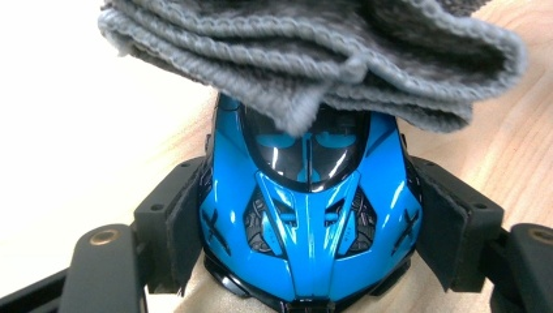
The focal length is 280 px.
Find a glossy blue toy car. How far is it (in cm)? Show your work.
Pixel: (309, 197)
Edges: (199, 197), (419, 220)
Span in pixels = sqrt((419 - 199)**2 + (220 - 197)**2) = 221 px
Actual span ~ 5.9 cm
Depth = focal length * actual span / span in pixels = 280 * 5.9 / 221 = 7.5 cm
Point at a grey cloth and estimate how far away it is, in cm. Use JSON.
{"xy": [399, 58], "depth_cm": 6.8}
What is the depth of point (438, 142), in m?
0.122
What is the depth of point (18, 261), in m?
0.097
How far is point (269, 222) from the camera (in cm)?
7.2
